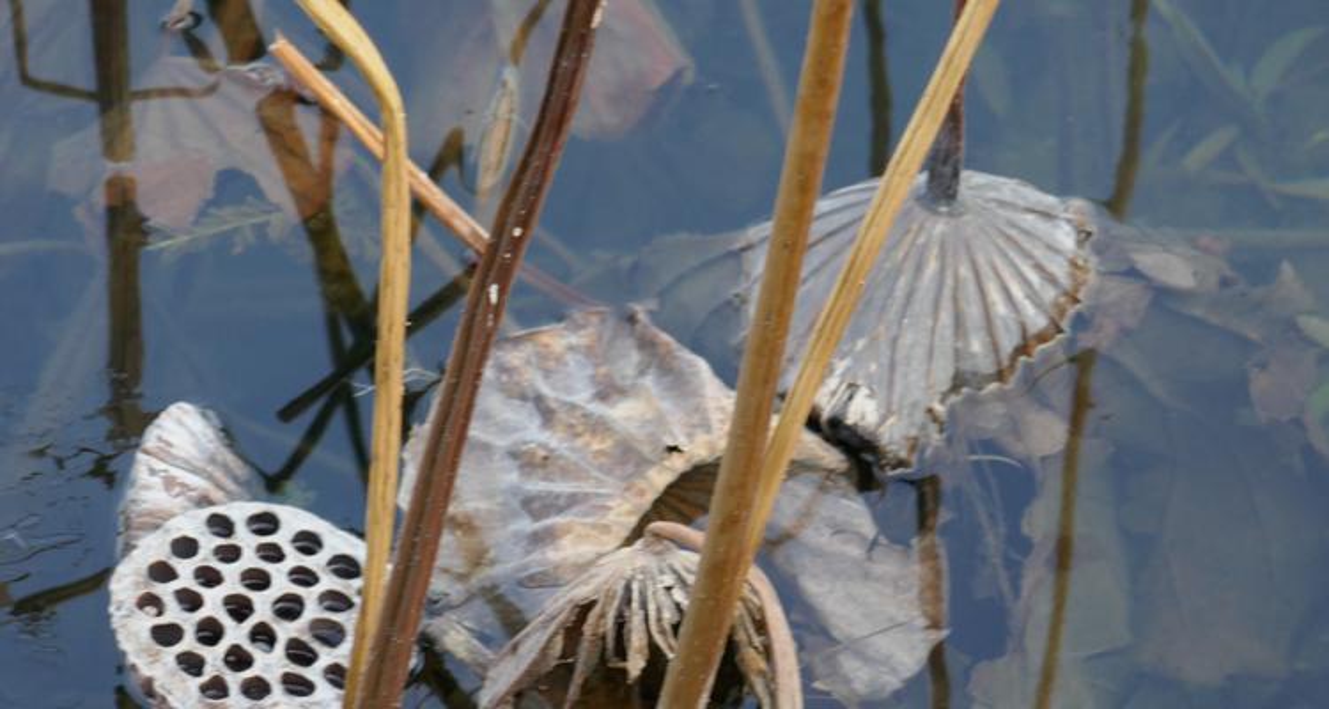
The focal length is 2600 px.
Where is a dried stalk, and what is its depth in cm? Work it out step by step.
Pixel: (413, 172)
Edge pixels: (272, 45), (594, 303)
Apparent span = sqrt((594 - 272)^2 + (303 - 45)^2) = 413 px
Physical span: about 15.0 cm
Depth = focal length * physical span / apparent span = 2600 * 15.0 / 413 = 94.4 cm
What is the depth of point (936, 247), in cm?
136.2
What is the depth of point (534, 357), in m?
1.323
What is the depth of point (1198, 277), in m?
1.411
